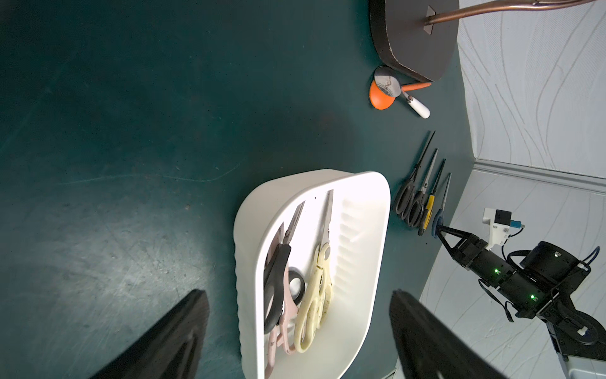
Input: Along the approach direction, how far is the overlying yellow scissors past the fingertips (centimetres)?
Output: Around 11.1cm
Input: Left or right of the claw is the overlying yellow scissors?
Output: Right
